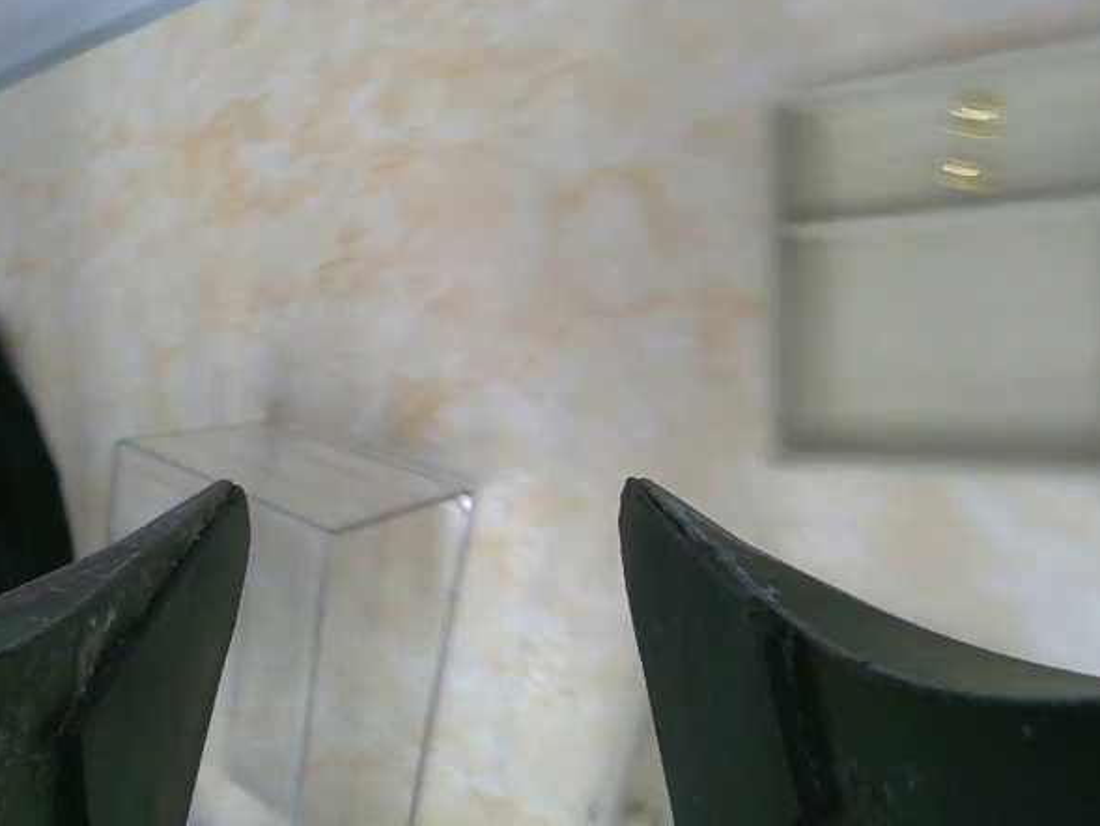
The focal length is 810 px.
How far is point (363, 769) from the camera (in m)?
0.436
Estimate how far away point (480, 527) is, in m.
0.390
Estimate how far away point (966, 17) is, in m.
0.272
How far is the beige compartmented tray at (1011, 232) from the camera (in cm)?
27.0
